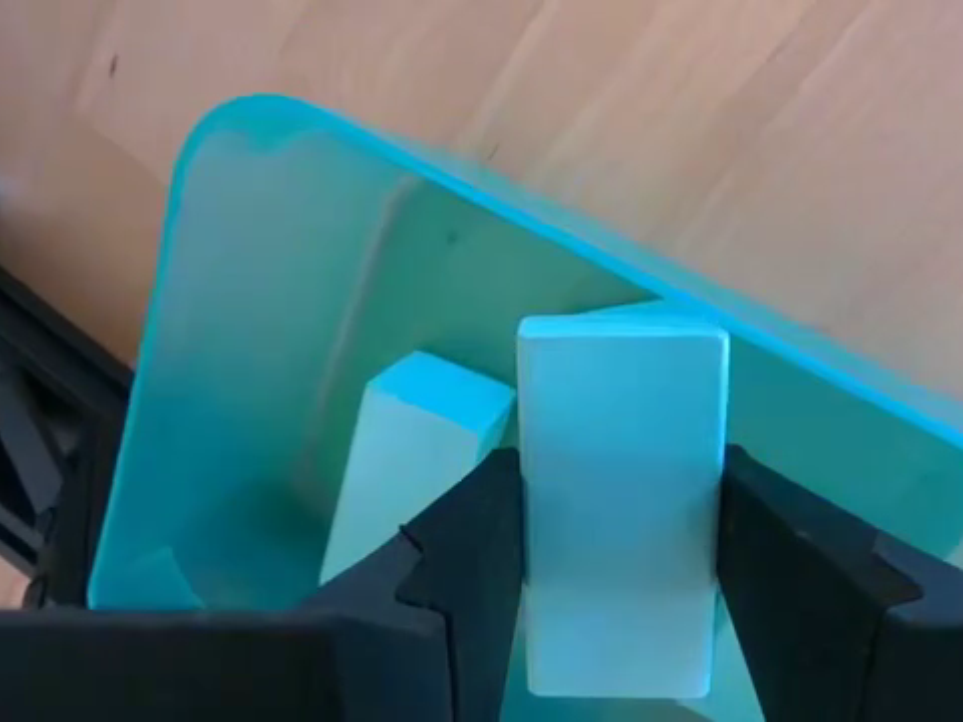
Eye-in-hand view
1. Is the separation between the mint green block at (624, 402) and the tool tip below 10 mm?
nope
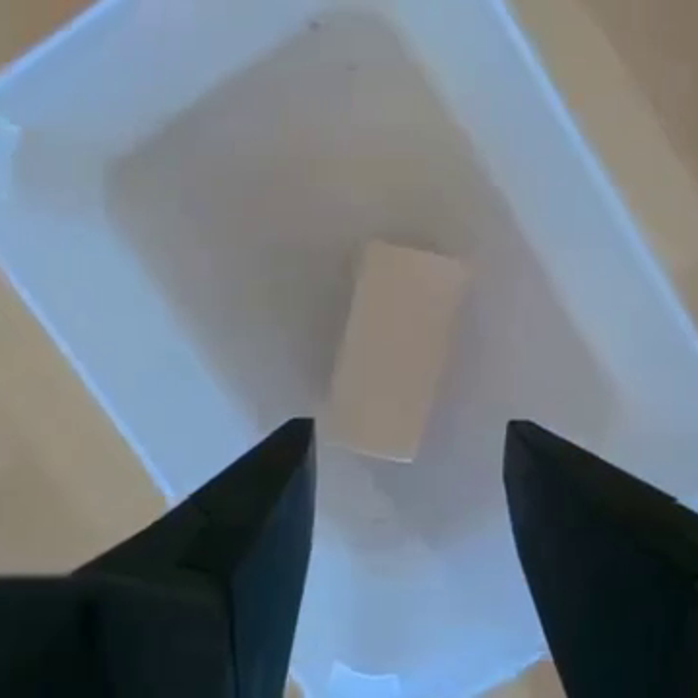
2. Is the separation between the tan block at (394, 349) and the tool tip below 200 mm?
yep
